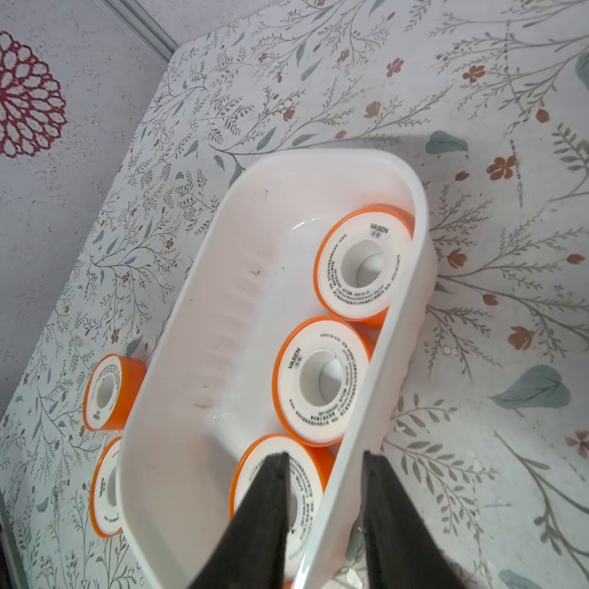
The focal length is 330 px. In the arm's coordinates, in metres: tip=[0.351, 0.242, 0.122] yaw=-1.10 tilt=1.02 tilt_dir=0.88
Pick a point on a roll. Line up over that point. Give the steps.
Roll: pixel (359, 260)
Spot straight below the gripper: (434, 465)
Gap right in the picture ≈ -0.030 m
Gap up in the picture ≈ 0.116 m
Picture right, in the arm's axes = (cos(yaw), sin(yaw)) = (cos(-1.10), sin(-1.10)) = (0.454, -0.891)
Picture up, in the arm's axes = (-sin(yaw), cos(yaw)) = (0.891, 0.454)
Move = gap right * picture right + gap up * picture up = -0.030 * (0.454, -0.891) + 0.116 * (0.891, 0.454) = (0.090, 0.079) m
Target = tip + move = (0.351, 0.242) + (0.090, 0.079) = (0.441, 0.321) m
Length of the move = sqrt(0.090^2 + 0.079^2) = 0.120 m
Lined up to begin with (within 0.02 m)? 0.120 >= 0.02, so no
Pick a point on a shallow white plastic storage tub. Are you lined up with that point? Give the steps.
Shallow white plastic storage tub: pixel (201, 412)
Spot straight below the gripper: (434, 465)
Gap right in the picture ≈ -0.176 m
Gap up in the picture ≈ 0.031 m
Picture right, in the arm's axes = (cos(yaw), sin(yaw)) = (cos(-1.10), sin(-1.10)) = (0.454, -0.891)
Picture up, in the arm's axes = (-sin(yaw), cos(yaw)) = (0.891, 0.454)
Move = gap right * picture right + gap up * picture up = -0.176 * (0.454, -0.891) + 0.031 * (0.891, 0.454) = (-0.052, 0.171) m
Target = tip + move = (0.351, 0.242) + (-0.052, 0.171) = (0.299, 0.413) m
Length of the move = sqrt((-0.052)^2 + 0.171^2) = 0.179 m
Lined up (within 0.02 m)? 0.179 >= 0.02, so no
